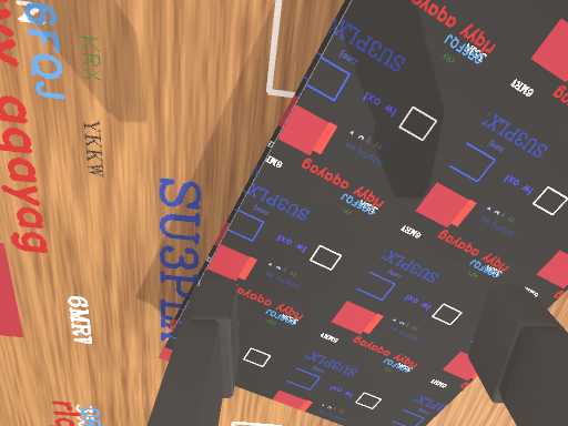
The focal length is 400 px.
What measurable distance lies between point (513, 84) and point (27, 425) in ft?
0.836

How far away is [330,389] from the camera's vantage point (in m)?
0.166

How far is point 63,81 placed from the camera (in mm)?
128

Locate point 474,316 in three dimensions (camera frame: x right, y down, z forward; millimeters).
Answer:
(71, 39, 149)

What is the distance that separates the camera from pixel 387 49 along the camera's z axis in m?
0.109

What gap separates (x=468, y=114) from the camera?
0.382 ft

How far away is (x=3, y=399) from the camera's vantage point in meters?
0.193

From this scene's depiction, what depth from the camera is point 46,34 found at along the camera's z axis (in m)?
0.122

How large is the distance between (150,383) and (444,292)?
13.8 cm

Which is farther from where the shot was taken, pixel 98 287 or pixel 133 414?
pixel 133 414

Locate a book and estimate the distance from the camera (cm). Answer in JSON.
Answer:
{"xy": [399, 206], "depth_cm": 12.9}

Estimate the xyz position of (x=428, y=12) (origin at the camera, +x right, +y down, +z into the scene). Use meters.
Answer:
(0.038, -0.052, 0.105)

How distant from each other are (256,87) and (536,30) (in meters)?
0.079

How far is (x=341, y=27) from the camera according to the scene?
0.106 m

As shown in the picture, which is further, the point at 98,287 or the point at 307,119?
the point at 98,287

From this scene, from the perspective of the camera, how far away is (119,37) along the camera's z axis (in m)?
0.123

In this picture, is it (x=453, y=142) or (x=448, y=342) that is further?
(x=448, y=342)

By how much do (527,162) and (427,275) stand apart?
0.048 m
